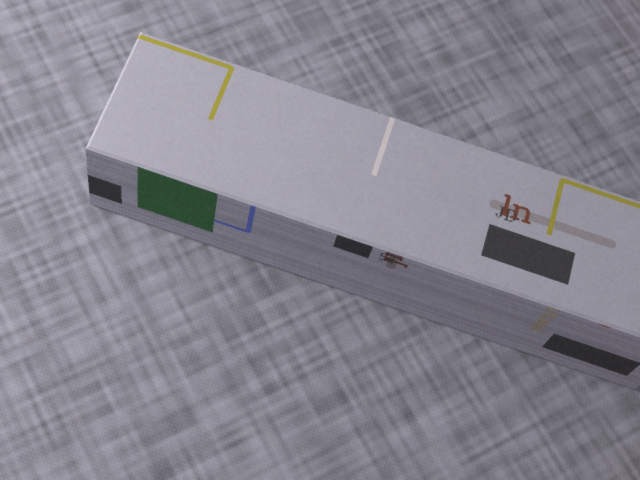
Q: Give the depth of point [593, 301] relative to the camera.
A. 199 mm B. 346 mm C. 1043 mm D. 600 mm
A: B
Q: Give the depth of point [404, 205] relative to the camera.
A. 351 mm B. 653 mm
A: A
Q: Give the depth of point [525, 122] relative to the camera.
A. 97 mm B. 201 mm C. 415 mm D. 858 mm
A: C
